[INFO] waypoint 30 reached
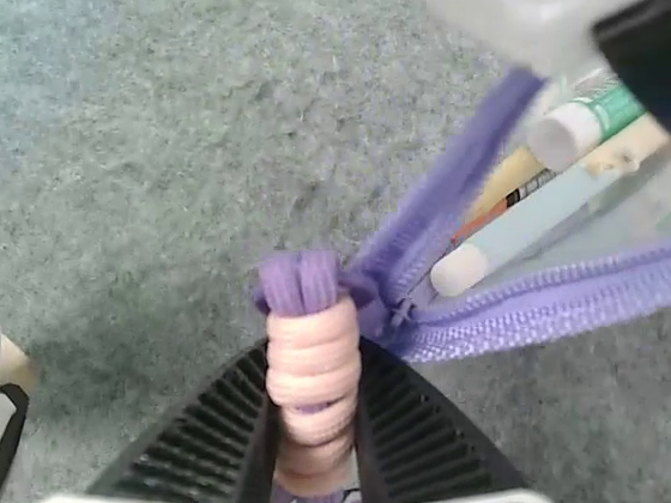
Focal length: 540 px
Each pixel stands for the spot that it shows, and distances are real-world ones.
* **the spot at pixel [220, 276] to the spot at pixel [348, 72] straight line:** 6.0 inches
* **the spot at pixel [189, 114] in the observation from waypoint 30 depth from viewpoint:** 12.4 inches
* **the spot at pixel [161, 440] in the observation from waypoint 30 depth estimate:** 3.6 inches
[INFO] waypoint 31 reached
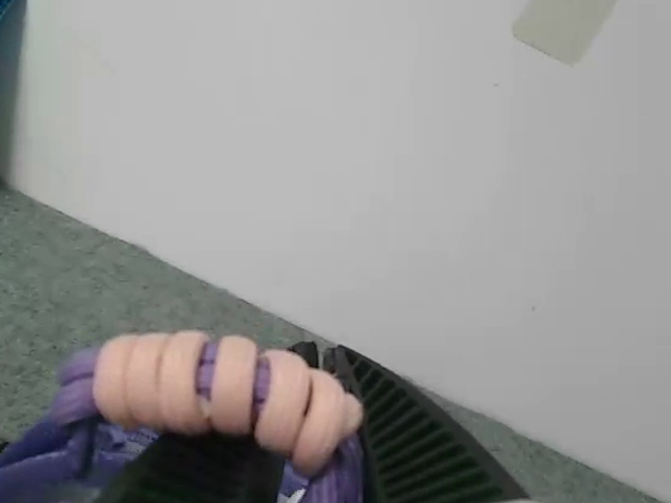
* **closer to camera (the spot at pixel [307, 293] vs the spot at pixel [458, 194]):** The spot at pixel [458, 194]
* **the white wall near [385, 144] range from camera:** 19.1 inches
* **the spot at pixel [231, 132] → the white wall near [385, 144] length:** 6.1 inches
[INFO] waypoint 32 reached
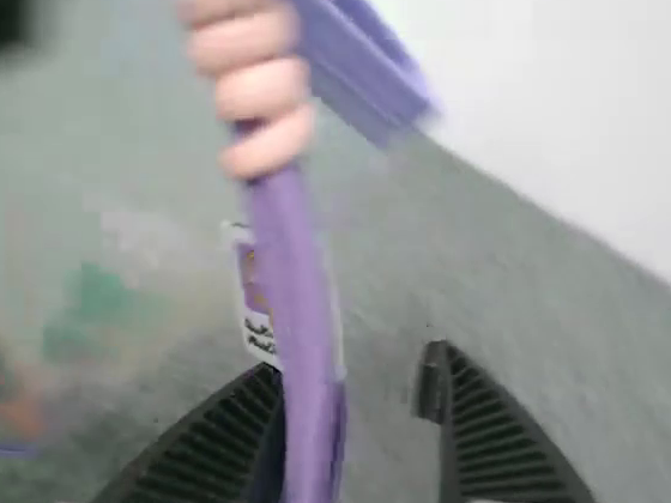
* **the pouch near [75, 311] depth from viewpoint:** 12.2 inches
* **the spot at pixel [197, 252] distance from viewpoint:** 14.1 inches
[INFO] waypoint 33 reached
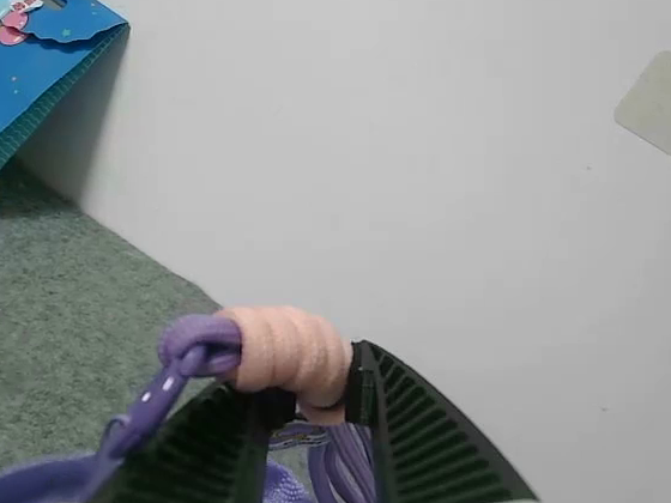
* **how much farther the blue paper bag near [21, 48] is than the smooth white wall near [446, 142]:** 3.9 inches
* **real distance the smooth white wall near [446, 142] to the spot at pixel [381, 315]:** 6.9 inches
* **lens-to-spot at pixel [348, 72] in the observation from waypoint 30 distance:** 13.1 inches
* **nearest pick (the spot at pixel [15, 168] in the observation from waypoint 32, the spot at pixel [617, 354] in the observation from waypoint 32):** The spot at pixel [15, 168] in the observation from waypoint 32
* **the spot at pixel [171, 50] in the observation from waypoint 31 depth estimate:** 20.5 inches
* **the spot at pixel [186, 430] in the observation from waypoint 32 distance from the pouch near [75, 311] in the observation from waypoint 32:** 9.8 inches
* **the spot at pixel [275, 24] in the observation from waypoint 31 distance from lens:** 18.9 inches
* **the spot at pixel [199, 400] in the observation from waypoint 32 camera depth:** 11.8 inches
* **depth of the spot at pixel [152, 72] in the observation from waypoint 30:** 12.9 inches
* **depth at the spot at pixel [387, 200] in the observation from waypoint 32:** 17.3 inches
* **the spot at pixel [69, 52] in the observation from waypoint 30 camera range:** 13.2 inches
